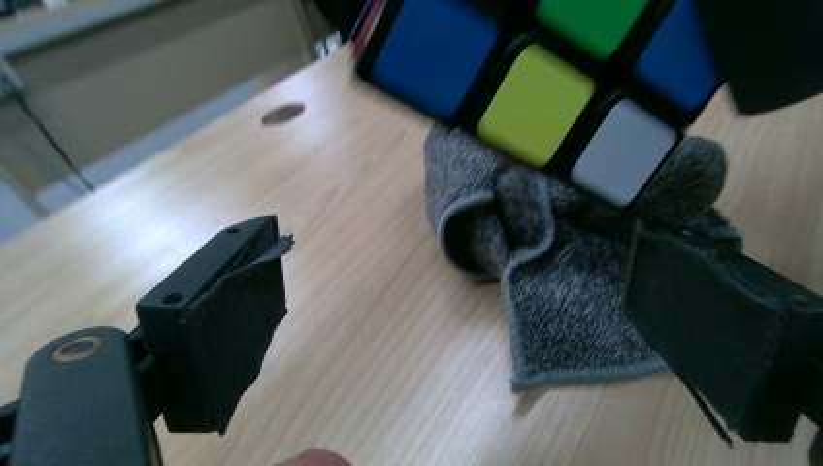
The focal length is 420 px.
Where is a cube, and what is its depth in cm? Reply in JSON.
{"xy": [534, 98], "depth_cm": 8.7}
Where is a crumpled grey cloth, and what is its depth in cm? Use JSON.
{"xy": [563, 282], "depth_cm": 17.8}
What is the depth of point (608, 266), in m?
0.181
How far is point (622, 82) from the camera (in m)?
0.085
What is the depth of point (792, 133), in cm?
26.0
